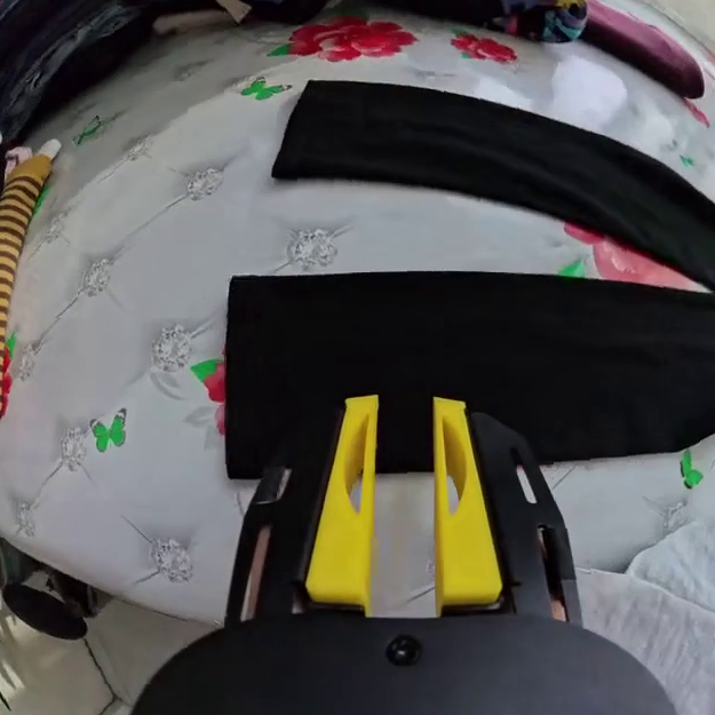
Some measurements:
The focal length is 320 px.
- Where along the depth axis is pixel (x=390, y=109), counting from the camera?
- about 255 millimetres
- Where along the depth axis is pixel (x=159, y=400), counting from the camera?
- about 216 millimetres
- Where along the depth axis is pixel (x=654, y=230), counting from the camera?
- about 221 millimetres
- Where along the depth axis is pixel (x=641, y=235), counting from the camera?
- about 220 millimetres
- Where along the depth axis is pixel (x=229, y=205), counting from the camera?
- about 246 millimetres
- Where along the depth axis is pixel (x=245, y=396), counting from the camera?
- about 208 millimetres
